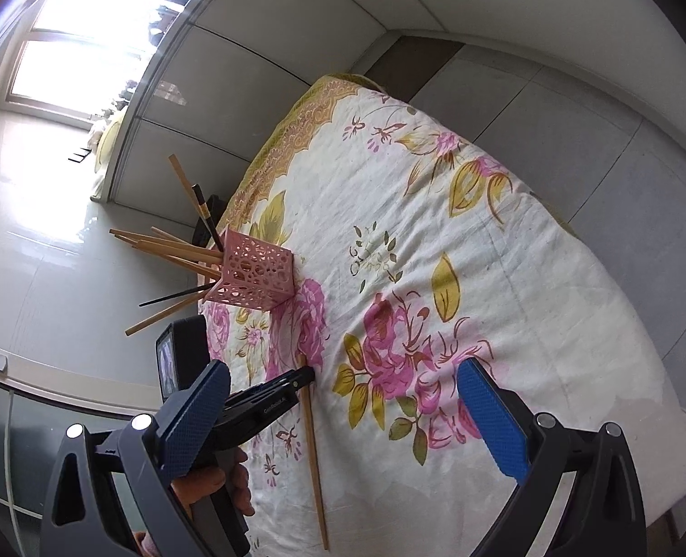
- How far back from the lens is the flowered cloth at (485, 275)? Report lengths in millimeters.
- That's 176mm.
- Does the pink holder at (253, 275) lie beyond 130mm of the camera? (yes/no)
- yes
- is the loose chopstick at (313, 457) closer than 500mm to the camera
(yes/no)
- yes
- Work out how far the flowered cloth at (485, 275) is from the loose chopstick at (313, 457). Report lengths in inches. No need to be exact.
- Roughly 10in in a straight line.
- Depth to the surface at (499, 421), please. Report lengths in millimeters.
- 72mm.
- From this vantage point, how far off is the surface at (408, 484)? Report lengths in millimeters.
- Roughly 172mm from the viewpoint.
